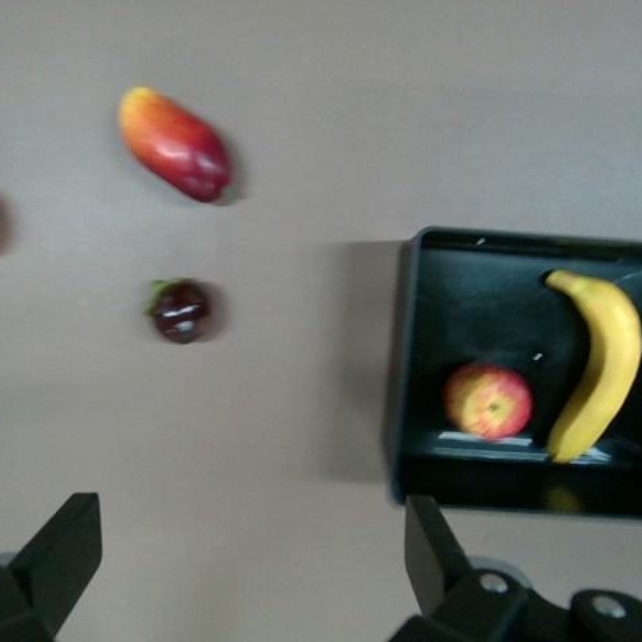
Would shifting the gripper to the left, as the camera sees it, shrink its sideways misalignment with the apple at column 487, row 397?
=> no
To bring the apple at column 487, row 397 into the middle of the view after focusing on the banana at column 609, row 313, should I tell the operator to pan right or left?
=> left
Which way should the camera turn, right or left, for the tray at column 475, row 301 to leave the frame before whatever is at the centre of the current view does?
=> left
